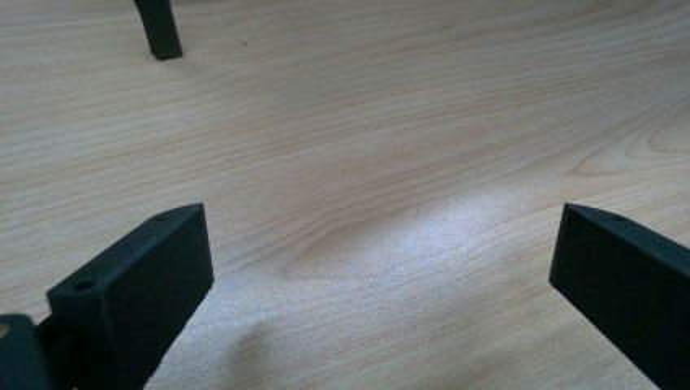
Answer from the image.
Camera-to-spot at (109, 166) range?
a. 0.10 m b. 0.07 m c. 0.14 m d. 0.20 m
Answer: d. 0.20 m
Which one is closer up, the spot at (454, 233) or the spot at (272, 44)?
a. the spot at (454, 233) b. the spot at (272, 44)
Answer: a. the spot at (454, 233)
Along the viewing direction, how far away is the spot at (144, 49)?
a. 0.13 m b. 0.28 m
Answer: b. 0.28 m
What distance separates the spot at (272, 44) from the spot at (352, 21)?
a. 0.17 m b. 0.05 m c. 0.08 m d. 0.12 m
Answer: c. 0.08 m
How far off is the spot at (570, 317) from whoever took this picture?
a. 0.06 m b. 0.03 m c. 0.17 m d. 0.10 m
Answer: c. 0.17 m
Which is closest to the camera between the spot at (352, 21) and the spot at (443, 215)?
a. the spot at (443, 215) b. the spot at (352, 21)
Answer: a. the spot at (443, 215)
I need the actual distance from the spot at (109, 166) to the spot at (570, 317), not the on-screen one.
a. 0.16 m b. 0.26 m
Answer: b. 0.26 m
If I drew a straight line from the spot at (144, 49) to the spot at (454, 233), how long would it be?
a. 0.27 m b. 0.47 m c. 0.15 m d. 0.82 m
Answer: a. 0.27 m
